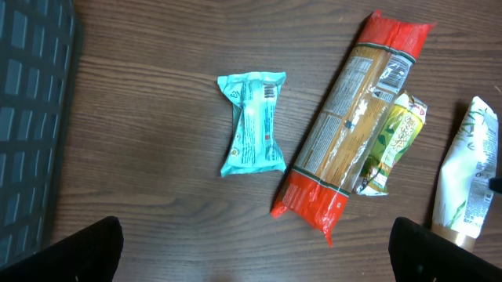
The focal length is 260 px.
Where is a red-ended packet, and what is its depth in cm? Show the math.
Location: (323, 175)
Edges: (305, 219), (396, 20)
Span in pixels = sqrt((396 - 305)^2 + (219 - 20)^2) = 219 px
Real span ≈ 26.5 cm
Depth = focal length * real span / span in pixels = 260 * 26.5 / 219 = 31.5 cm
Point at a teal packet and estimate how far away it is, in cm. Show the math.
Location: (252, 88)
Edges: (251, 72), (255, 172)
Span in pixels = sqrt((255 - 251)^2 + (172 - 72)^2) = 100 px
Real span ≈ 12.4 cm
Depth = focal length * real span / span in pixels = 260 * 12.4 / 100 = 32.2 cm
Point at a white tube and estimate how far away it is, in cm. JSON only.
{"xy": [464, 195], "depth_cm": 32.7}
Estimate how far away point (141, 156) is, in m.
0.32
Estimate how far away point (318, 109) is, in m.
0.35
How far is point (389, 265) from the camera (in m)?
0.36
